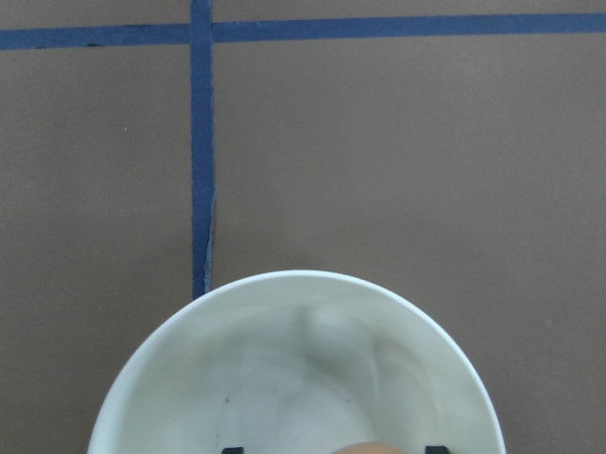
- How far do you reckon the point at (177, 339) is from the point at (424, 81)? Answer in cm. Roughly is fine.
= 15
- Which is at less depth: the point at (291, 18) or the point at (177, 339)?
= point at (177, 339)
- How far into the scene is the point at (562, 167), counting from the camera? Answer in cm. Roughly is fine.
= 19
- How far away does the point at (457, 252) sit from the point where this was shot? Answer in cm. Roughly is fine.
= 19
- How much distance lies between the point at (291, 18) and the point at (216, 221), point to point? Answer in cm. Roughly is fine.
= 10
- How much is the distance from the point at (201, 293) to the point at (457, 252)? Answer in cm. Roughly is fine.
= 11
